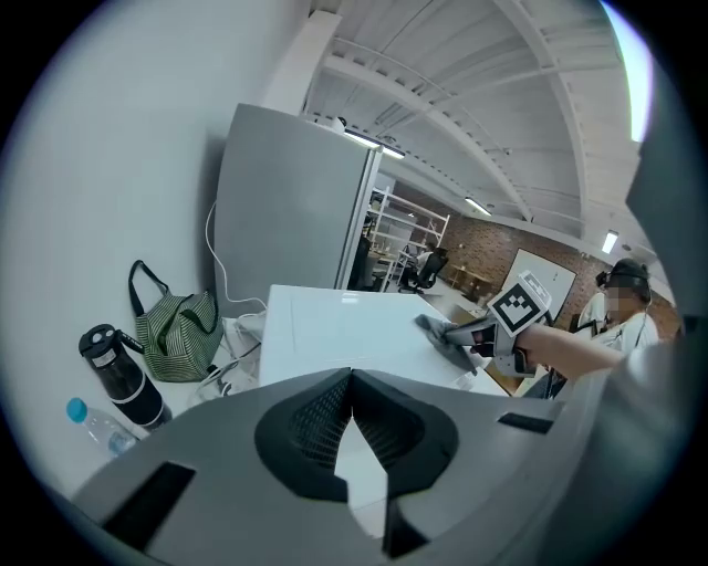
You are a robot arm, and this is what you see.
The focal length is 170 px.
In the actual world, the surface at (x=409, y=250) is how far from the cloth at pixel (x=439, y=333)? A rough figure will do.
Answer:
3.64 m
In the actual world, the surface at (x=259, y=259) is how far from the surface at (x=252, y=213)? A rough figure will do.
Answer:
0.16 m
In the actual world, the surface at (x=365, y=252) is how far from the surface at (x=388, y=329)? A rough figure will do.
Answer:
1.50 m
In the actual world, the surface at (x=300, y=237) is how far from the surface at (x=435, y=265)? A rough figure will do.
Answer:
2.92 m
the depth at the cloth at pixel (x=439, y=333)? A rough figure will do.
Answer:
0.31 m
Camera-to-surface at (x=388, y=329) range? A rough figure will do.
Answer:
0.30 m
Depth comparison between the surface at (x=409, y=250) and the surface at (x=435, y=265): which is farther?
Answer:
the surface at (x=409, y=250)
